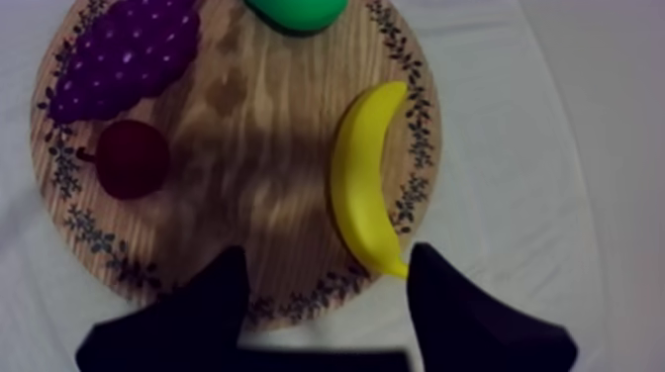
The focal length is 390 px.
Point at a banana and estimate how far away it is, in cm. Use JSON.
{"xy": [356, 194], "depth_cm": 23.8}
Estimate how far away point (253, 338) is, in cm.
23.9
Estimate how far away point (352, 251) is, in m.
0.25
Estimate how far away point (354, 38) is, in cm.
28.6
